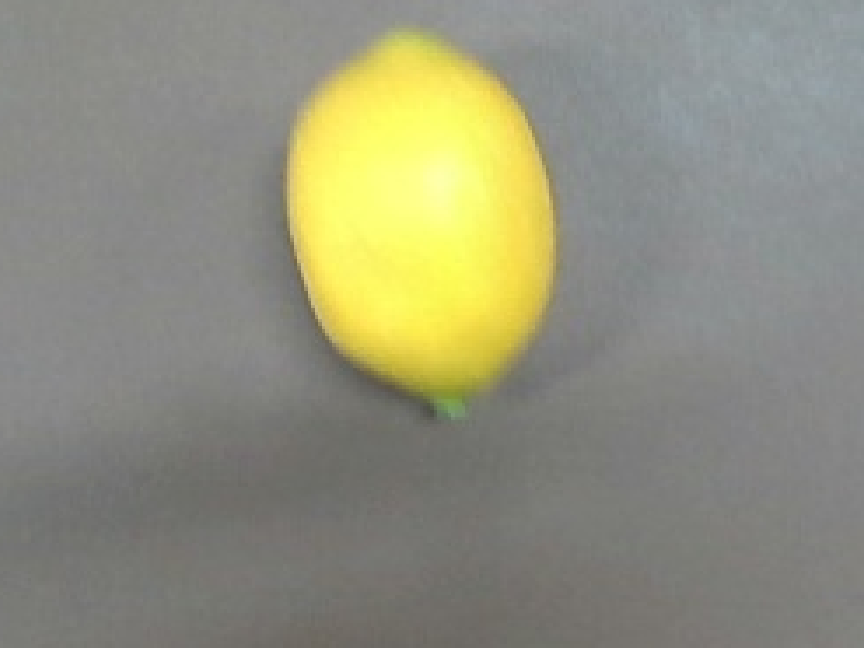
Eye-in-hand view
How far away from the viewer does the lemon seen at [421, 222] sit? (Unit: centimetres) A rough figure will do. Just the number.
30
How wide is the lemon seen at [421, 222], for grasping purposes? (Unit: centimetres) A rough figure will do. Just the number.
6
